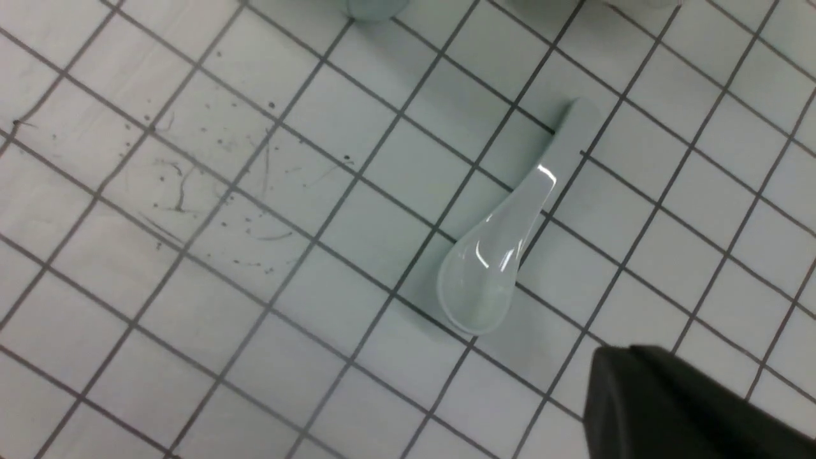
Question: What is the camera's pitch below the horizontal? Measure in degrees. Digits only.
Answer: 79

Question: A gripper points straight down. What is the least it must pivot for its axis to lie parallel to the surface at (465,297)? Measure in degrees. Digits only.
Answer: 85

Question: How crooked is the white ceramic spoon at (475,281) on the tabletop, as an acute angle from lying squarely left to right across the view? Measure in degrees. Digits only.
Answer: 61

